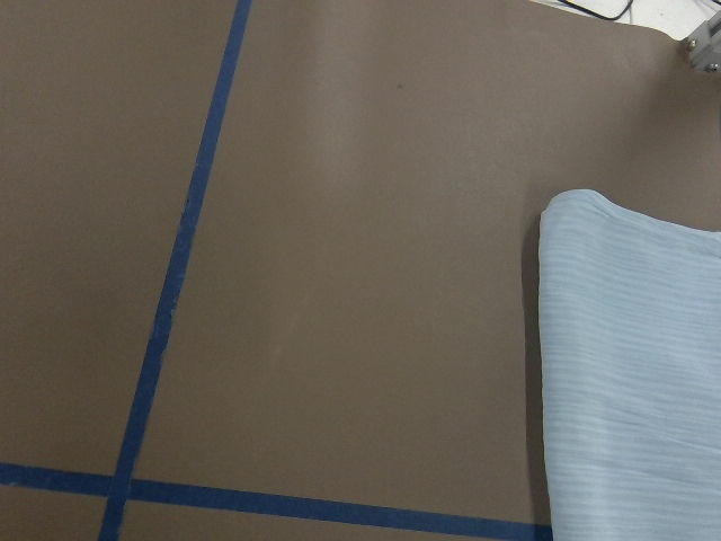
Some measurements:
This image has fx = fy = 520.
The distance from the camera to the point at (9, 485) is 255 millimeters.
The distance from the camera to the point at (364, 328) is 315 millimeters.
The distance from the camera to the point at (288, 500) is 277 millimeters.
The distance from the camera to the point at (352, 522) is 280 millimeters.
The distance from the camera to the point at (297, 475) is 282 millimeters.
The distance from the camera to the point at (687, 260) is 380 millimeters.
